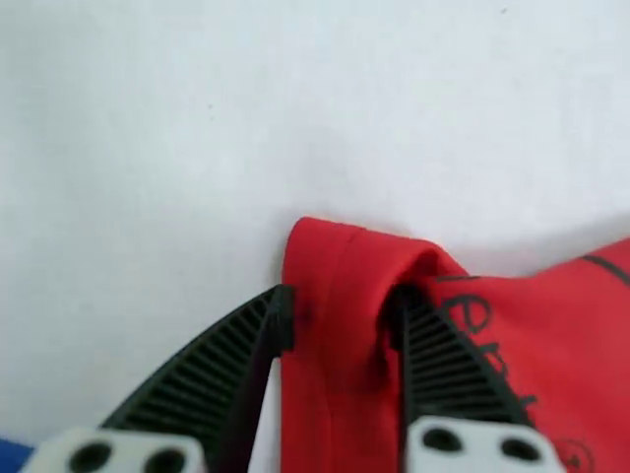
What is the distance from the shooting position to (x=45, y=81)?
0.135 m

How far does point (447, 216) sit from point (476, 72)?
0.039 m

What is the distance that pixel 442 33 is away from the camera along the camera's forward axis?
0.120m

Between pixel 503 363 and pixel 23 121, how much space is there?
0.159 m

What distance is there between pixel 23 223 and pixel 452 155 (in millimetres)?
132

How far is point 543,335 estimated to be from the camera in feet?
0.396

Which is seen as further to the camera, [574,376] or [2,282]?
[2,282]

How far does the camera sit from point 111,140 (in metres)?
0.134

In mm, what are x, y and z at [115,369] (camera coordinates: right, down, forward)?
(-64, 42, 143)

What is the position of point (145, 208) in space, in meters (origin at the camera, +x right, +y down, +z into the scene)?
(-0.052, -0.008, 0.135)

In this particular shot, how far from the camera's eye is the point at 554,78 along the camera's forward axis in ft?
0.386

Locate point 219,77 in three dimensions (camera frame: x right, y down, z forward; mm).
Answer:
(-28, -46, 128)

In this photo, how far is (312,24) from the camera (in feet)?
0.406

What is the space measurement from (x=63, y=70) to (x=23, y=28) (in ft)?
0.061

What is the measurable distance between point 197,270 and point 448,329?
0.075m

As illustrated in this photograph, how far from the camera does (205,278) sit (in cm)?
13.5

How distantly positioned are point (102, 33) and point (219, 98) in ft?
0.131

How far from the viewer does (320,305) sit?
12.6cm

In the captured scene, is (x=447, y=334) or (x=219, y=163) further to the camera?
(x=219, y=163)

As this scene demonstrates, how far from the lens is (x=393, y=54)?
122 mm

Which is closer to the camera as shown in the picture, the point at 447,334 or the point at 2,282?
the point at 447,334
